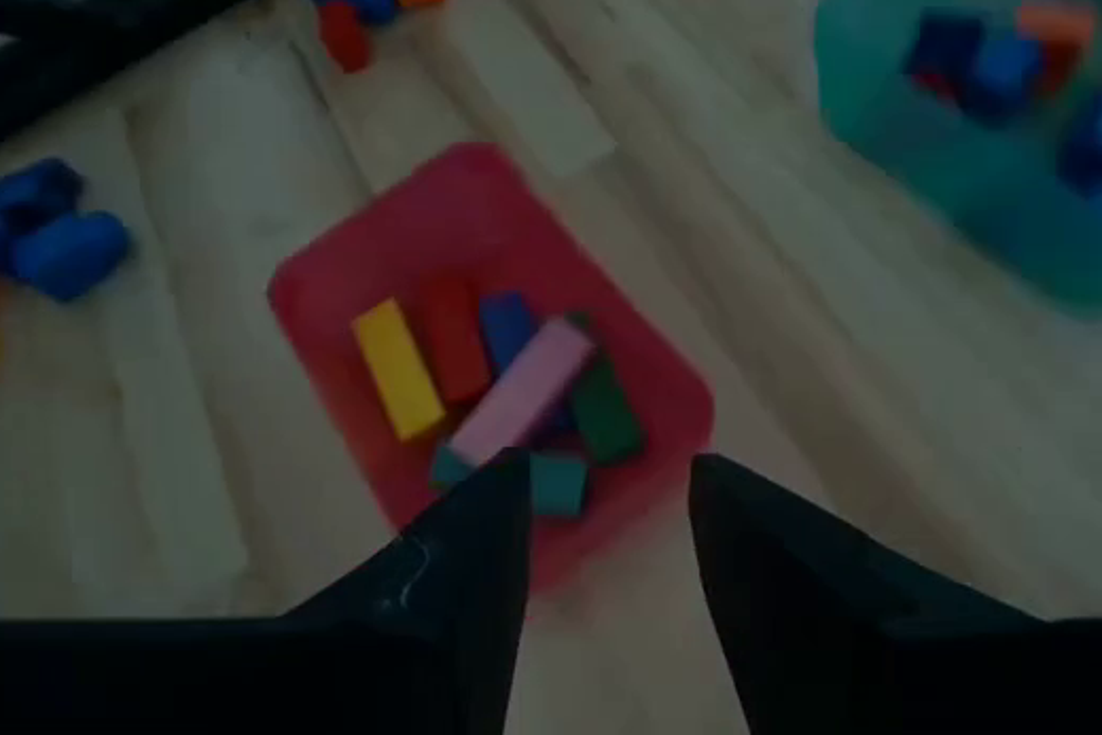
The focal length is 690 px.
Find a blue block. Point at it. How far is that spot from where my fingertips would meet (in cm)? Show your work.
Where the fingertips would meet: at (620, 474), depth ≈ 10.9 cm
Blue block: at (73, 251), depth ≈ 41.1 cm
Ahead = object depth − fingertip depth = 41.1 − 10.9 = 30.2 cm
Right of the fingertips ≈ -30.1 cm
Down from the fingertips ≈ -8.3 cm
Straight-line distance = √(ahead² + right² + down²) = √(30.2² + (-30.1)² + (-8.3)²) = 43.4 cm
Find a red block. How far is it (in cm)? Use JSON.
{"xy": [450, 329], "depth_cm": 34.4}
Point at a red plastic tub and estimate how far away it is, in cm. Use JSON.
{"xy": [458, 223], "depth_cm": 35.0}
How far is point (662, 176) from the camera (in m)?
0.37
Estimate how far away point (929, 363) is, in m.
0.30
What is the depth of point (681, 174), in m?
0.37
